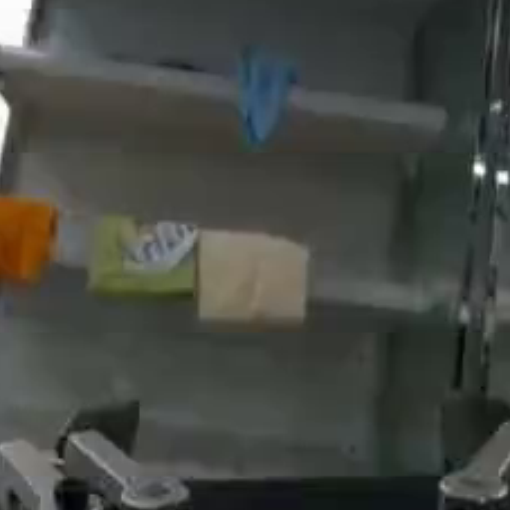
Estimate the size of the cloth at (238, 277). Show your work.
True size ~ 18.8 cm
Edge pixels: (199, 275), (307, 281)
Size in pixels = sqrt((307 - 199)**2 + (281 - 275)**2) = 108 px
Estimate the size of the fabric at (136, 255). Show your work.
True size ~ 17.5 cm
Edge pixels: (92, 253), (193, 259)
Size in pixels = sqrt((193 - 92)**2 + (259 - 253)**2) = 101 px
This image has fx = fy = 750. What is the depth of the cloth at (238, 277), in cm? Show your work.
Depth = focal length * true size / size in pixels = 750 * 18.8 / 108 = 130.6 cm
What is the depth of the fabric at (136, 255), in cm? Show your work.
Depth = focal length * true size / size in pixels = 750 * 17.5 / 101 = 130.0 cm
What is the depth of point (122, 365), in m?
1.643
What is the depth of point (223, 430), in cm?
163.5
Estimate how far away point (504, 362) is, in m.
1.261
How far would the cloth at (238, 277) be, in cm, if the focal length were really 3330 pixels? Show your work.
Depth = focal length * true size / size in pixels = 3330 * 18.8 / 108 = 579.7 cm
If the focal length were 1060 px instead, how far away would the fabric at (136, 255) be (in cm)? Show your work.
Depth = focal length * true size / size in pixels = 1060 * 17.5 / 101 = 183.7 cm
